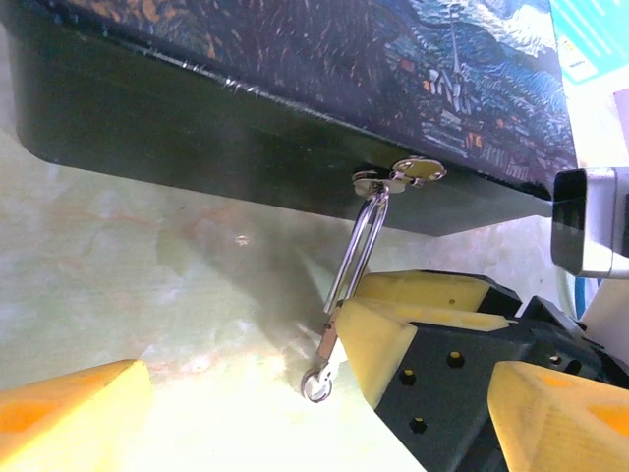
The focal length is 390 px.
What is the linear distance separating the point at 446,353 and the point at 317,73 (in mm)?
96

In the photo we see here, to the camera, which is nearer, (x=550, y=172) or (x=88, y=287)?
(x=88, y=287)

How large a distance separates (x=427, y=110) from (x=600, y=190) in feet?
0.216

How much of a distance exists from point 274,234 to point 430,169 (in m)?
0.083

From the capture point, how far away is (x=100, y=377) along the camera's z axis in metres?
0.080

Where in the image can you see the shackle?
(356,246)

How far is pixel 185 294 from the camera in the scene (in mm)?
159

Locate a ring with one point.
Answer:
(314,382)

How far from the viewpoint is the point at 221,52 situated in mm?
91

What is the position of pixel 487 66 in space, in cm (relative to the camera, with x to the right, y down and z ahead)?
(7.6, -7.4, 16.7)

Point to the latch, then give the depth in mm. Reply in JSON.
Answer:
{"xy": [398, 177], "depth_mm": 141}

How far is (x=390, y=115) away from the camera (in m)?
0.123

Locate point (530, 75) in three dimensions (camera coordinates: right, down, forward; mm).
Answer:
(107, -80, 190)

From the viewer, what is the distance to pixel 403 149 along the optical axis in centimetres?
12.5

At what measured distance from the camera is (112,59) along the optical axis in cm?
8.2

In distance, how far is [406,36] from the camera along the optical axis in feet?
0.447

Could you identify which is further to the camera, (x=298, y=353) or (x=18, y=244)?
(x=298, y=353)

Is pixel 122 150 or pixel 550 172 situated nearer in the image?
pixel 122 150

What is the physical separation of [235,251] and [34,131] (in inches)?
3.39

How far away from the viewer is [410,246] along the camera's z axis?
0.803 feet
